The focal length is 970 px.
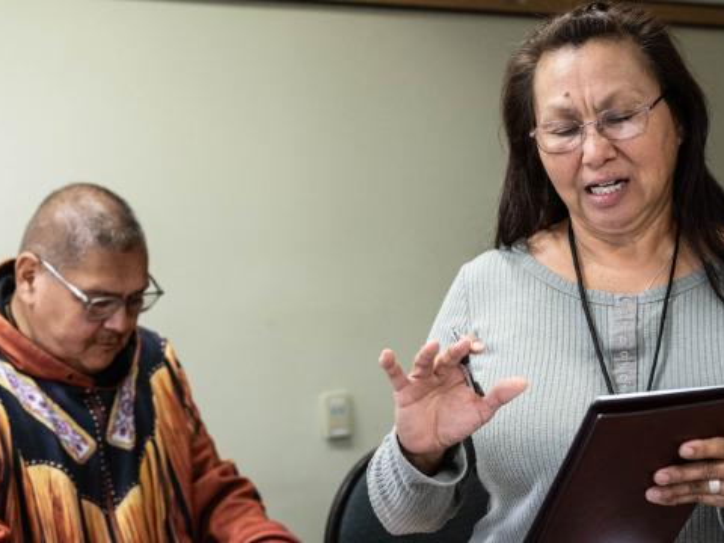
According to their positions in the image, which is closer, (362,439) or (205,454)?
(205,454)

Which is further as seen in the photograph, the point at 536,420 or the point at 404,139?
the point at 404,139

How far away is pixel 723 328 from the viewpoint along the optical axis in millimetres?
1300

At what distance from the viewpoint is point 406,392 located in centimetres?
122

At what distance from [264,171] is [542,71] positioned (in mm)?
1139

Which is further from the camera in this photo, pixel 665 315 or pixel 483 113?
pixel 483 113

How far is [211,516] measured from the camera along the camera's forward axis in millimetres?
1869

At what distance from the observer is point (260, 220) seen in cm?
240

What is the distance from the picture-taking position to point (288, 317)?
8.00 feet

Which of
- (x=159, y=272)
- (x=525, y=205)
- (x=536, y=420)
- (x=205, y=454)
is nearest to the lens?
(x=536, y=420)

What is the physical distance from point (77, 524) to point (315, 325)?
3.08 feet

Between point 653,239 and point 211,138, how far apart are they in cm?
126

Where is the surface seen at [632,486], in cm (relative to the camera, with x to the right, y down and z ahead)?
(32, 25, 113)

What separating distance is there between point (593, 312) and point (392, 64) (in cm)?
133

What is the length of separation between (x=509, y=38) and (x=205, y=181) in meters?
0.94

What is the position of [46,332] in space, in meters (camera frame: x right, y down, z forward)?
(-0.56, 0.11, 1.73)

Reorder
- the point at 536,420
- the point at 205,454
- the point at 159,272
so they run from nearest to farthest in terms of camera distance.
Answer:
1. the point at 536,420
2. the point at 205,454
3. the point at 159,272

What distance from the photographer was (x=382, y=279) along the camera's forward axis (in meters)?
2.54

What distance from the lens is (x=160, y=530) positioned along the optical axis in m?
1.78

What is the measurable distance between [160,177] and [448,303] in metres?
1.06

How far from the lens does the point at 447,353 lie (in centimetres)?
116

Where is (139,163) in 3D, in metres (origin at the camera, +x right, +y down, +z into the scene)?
(-0.52, -0.25, 2.28)

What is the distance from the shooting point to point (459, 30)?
2587 mm
